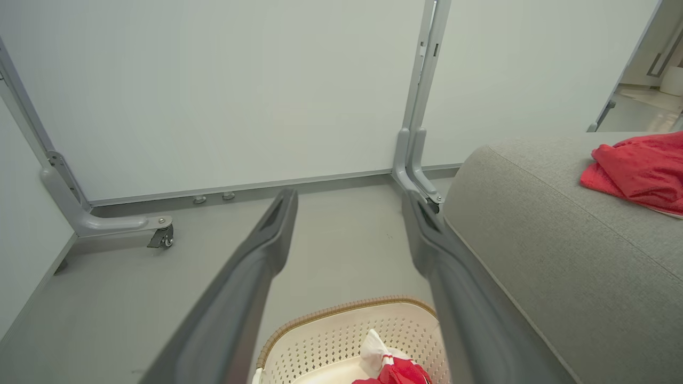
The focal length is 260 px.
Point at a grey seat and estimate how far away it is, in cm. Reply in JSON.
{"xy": [577, 249], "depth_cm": 38.0}
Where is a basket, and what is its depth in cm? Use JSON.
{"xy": [311, 348], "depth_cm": 44.0}
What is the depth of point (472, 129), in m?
0.957
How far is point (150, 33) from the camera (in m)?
0.541
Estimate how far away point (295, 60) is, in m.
0.663
